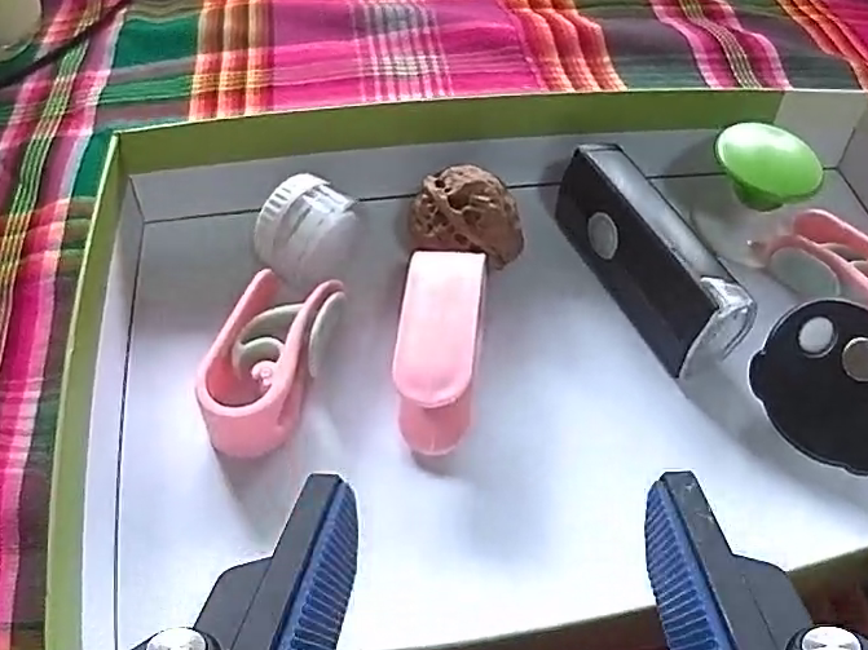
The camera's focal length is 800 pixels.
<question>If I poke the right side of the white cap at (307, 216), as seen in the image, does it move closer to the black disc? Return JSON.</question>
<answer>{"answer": "no"}</answer>
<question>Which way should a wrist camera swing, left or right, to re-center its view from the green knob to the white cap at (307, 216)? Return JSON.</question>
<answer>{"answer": "left"}</answer>
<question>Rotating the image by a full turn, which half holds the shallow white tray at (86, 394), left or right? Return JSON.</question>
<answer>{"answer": "left"}</answer>
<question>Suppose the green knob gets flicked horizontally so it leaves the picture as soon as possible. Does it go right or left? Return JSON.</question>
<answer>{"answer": "right"}</answer>
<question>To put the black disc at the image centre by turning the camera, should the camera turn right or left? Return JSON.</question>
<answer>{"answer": "right"}</answer>
